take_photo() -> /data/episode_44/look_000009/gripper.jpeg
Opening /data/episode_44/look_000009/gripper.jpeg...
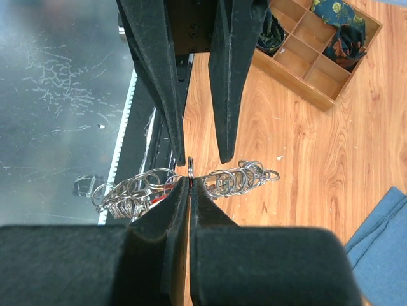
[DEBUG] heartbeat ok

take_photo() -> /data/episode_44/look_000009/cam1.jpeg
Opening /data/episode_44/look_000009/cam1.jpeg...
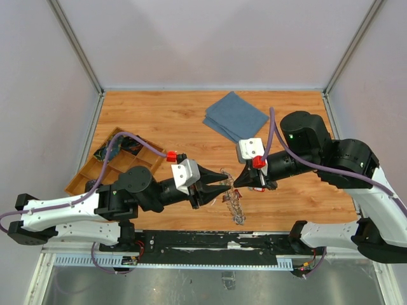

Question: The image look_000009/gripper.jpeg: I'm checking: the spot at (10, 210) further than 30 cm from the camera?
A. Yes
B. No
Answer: A.

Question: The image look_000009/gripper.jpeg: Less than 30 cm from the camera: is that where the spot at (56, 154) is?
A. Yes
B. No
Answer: B.

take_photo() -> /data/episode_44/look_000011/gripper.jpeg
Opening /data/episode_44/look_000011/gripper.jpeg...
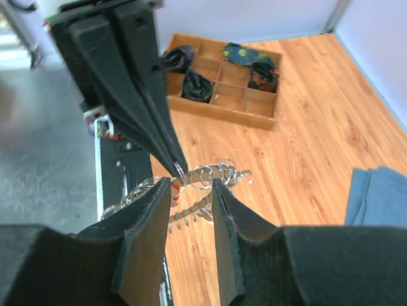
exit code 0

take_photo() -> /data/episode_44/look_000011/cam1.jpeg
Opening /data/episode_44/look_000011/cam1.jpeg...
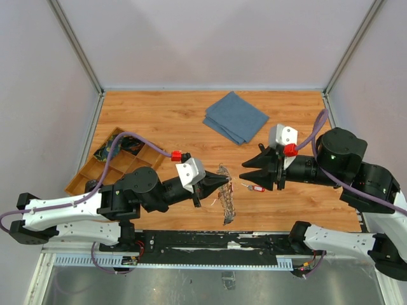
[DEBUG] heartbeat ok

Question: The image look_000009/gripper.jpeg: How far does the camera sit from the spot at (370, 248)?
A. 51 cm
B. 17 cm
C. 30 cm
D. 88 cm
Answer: A.

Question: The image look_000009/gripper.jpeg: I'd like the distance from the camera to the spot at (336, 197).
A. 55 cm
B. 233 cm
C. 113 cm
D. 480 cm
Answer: A.

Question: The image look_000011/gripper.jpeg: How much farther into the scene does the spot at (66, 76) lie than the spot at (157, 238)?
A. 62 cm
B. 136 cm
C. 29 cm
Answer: A.

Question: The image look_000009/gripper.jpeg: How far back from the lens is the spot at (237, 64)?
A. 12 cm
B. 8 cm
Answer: A.

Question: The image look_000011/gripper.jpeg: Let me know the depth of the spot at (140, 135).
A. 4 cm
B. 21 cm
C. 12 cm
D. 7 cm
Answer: B.

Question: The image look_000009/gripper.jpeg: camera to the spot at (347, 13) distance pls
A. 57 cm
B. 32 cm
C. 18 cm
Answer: A.

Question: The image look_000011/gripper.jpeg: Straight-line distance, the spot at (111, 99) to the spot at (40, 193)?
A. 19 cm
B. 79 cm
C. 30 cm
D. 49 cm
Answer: D.

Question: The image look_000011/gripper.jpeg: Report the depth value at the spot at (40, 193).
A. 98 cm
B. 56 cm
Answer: B.

